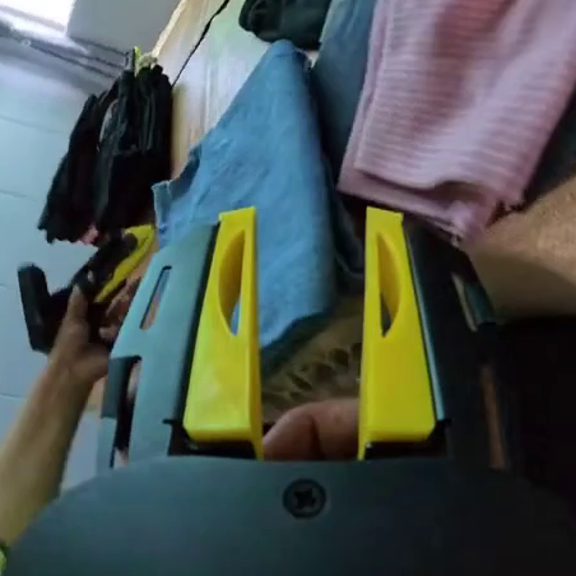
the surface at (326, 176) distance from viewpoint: 24.6 cm
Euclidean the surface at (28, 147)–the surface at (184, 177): 240.4 cm
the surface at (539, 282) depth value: 17.6 cm
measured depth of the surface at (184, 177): 50.7 cm
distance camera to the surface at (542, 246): 16.3 cm
